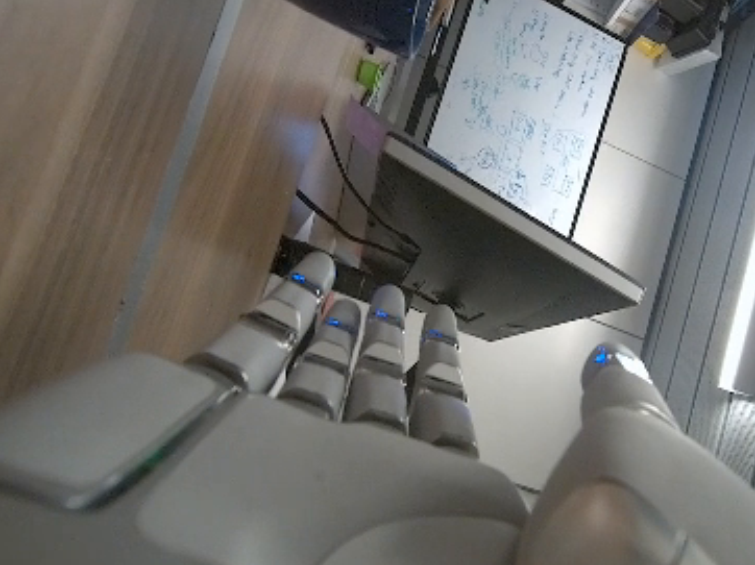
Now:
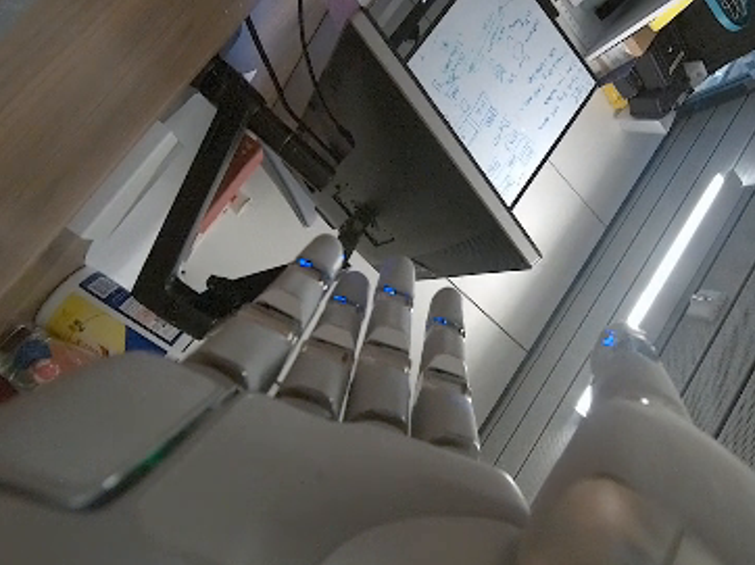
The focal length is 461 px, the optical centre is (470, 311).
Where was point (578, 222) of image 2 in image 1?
[654, 188]
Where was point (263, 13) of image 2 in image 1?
[306, 173]
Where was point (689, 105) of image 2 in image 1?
[734, 15]
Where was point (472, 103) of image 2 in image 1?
[508, 124]
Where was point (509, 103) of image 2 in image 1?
[543, 106]
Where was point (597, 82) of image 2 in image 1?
[626, 42]
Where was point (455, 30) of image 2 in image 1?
[470, 64]
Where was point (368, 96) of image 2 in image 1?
[419, 204]
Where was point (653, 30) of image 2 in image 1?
out of view
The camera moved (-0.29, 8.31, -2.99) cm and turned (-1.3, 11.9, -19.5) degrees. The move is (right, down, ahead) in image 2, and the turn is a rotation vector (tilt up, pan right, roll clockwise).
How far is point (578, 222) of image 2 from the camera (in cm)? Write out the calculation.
Match in image 1: (654, 188)
Lens distortion: small, but non-square pixels can throw off triangulation
Depth ≈ 279.7 cm
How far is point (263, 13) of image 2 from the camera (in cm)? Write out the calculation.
Match in image 1: (306, 173)
Lens distortion: small, but non-square pixels can throw off triangulation
Depth ≈ 54.7 cm
